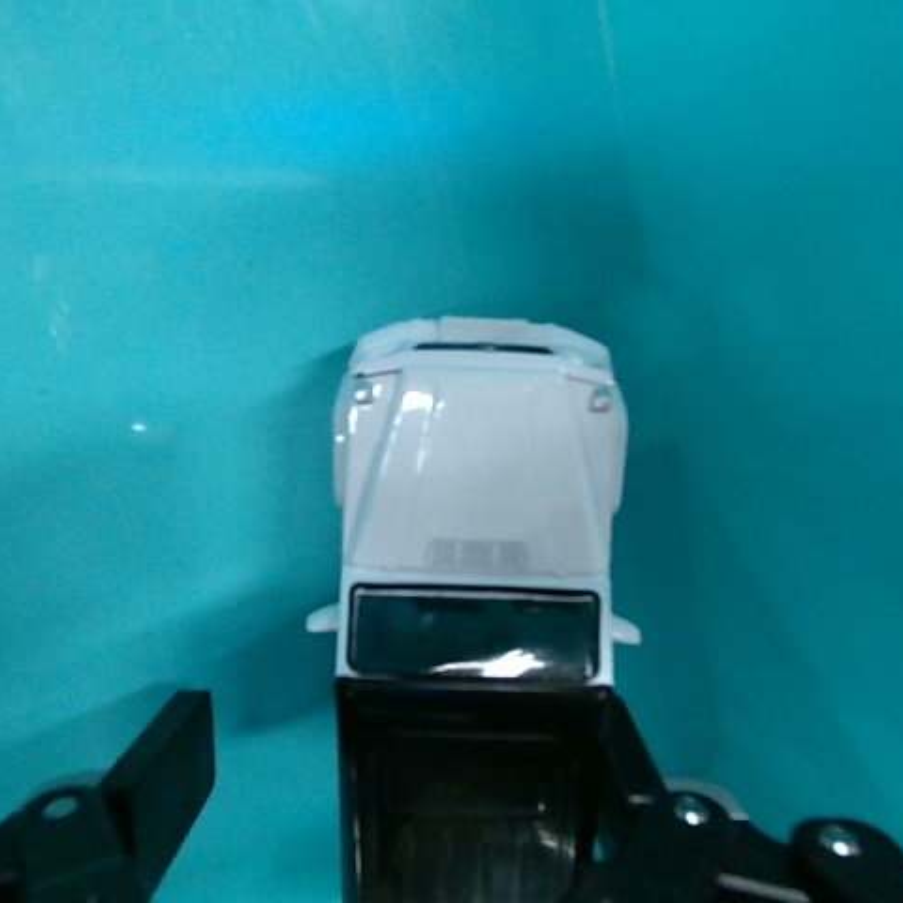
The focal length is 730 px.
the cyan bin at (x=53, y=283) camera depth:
12.9 cm
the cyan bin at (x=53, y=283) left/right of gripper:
left
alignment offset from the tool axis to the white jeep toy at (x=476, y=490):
right by 1.5 cm, up by 5.8 cm
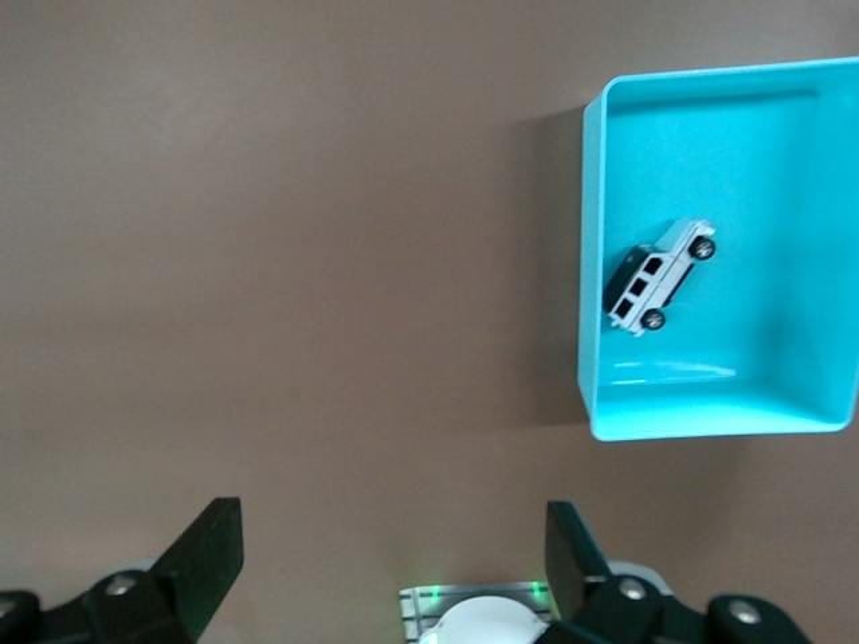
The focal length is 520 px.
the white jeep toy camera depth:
50.6 cm
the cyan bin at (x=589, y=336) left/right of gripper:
right
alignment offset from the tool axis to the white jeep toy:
right by 23.3 cm, up by 6.7 cm
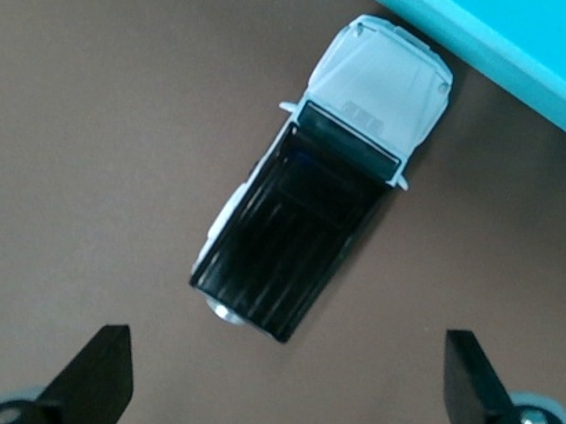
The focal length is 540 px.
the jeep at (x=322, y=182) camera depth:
19.1 cm
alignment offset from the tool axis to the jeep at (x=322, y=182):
right by 0.9 cm, up by 4.3 cm
